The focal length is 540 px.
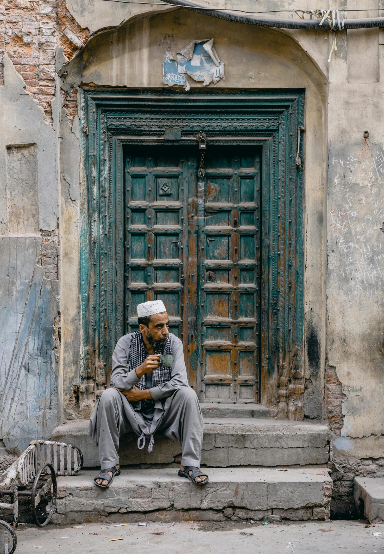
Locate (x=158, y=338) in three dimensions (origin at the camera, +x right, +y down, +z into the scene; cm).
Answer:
(-27, 49, 429)

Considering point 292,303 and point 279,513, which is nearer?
point 279,513

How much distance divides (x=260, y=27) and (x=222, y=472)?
3.90 metres

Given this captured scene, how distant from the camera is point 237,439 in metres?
4.62

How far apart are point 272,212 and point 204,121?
1.06 m

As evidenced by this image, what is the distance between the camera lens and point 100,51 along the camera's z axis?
16.2ft

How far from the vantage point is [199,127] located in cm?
504

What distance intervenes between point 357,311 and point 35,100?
3360 millimetres

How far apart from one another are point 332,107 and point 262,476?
318cm

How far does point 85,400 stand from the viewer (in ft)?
16.4

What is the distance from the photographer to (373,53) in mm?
4750

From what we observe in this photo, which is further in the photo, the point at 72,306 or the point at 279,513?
the point at 72,306

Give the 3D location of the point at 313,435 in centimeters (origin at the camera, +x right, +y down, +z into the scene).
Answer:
(104, 136, 464)

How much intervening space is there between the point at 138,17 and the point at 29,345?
10.0ft

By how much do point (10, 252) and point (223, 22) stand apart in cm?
282

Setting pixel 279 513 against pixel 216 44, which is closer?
pixel 279 513

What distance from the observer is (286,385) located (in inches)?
198

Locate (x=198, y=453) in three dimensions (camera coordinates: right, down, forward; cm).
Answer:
(5, 138, 421)

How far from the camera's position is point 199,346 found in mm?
5211

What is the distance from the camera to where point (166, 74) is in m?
4.91

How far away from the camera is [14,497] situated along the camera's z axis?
347 cm
